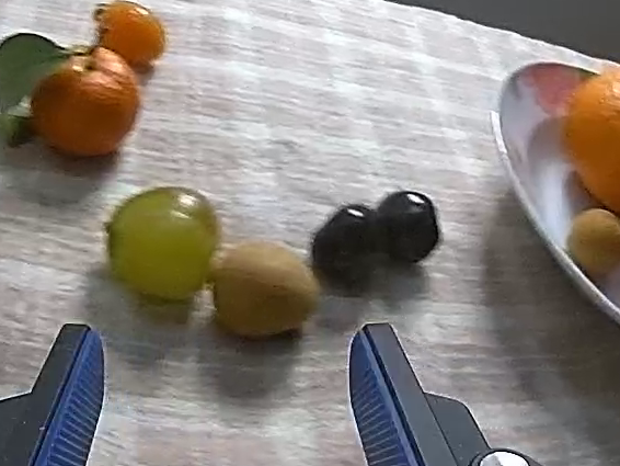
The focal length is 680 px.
### From the camera's view, does putting your hand on the right side of the small tan round fruit @ [261, 282] and pushing move the small tan round fruit @ [261, 282] toward the small orange @ [84, 104]?
yes

### In a list sorted by increasing x-coordinate, would an object exactly at the image centre come after or before the white floral plate @ [535, 99]?
before

### Which side of the frame, right or left, holds the white floral plate @ [535, 99]?
right

### Should someone behind the camera, looking the same way, grab the small orange @ [84, 104] with their left or right hand if they want to reach across their body?
right

